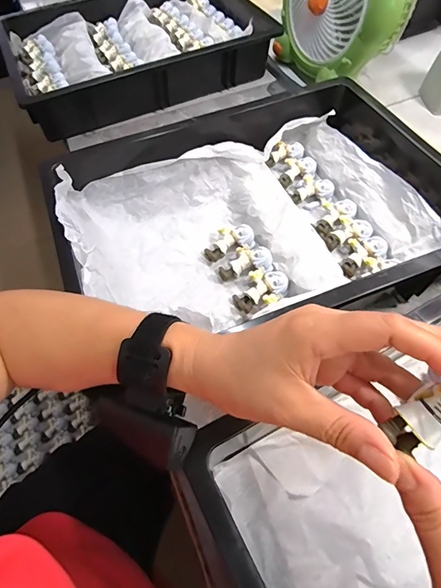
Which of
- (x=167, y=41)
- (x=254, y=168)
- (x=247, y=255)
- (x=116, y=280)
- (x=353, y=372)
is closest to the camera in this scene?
(x=353, y=372)

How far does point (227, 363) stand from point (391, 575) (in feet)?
0.795

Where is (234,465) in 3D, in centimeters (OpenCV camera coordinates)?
(1.0, 14.7, 36.4)

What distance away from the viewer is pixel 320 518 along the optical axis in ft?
1.149

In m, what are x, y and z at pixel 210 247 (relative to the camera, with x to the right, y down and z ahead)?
(-0.013, -0.058, 0.467)

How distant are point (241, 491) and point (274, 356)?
200 millimetres

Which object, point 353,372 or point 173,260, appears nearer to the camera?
point 353,372

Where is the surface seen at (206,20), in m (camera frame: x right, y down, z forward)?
(-0.024, -0.488, 0.640)

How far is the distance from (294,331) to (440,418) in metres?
0.076

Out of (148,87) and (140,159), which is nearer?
(140,159)

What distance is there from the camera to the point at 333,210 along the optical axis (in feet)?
1.567

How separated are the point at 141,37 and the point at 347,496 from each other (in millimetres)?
718

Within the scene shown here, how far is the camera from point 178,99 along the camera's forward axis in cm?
60.2

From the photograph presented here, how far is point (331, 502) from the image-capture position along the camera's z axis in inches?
13.98

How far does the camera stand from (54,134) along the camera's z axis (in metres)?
0.562

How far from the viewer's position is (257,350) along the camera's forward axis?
214mm

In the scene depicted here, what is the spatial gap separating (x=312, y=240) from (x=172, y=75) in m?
0.336

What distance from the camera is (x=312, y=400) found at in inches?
8.16

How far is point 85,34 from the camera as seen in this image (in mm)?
642

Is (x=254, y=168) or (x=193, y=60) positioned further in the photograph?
(x=193, y=60)

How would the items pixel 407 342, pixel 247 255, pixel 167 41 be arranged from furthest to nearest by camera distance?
1. pixel 167 41
2. pixel 247 255
3. pixel 407 342

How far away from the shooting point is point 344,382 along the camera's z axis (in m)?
0.243

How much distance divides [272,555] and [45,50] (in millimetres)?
789
